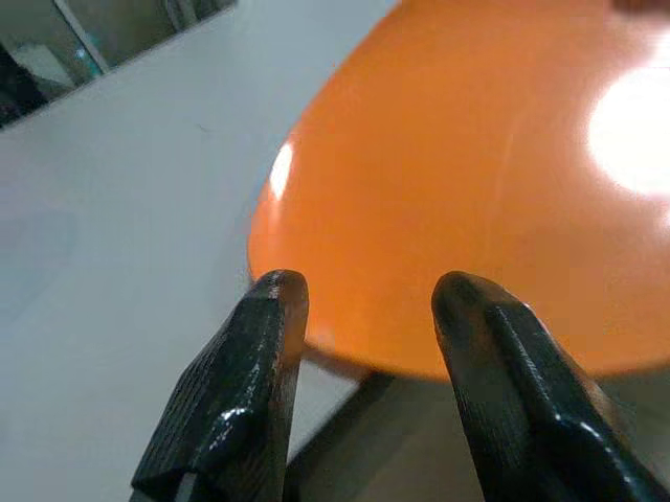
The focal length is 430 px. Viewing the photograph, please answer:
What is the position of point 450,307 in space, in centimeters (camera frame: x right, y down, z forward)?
(2.4, 1.2, 9.0)

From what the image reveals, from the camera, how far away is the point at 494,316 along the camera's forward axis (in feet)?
0.235

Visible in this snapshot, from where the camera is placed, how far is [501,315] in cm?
7.1

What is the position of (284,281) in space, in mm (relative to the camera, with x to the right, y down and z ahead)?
(-11, 7, 87)

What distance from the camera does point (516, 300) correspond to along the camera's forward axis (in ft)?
0.249

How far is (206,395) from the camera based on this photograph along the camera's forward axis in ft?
0.197

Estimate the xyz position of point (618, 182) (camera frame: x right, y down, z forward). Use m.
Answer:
(0.099, -0.023, 0.148)

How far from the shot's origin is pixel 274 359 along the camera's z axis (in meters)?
0.067

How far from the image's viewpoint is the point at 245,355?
65 millimetres

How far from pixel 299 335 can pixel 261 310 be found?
0.024 meters

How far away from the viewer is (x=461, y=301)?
0.277 ft

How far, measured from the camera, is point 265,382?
0.063 m

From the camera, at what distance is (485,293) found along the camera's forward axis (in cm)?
7.9

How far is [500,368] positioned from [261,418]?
3.7 centimetres
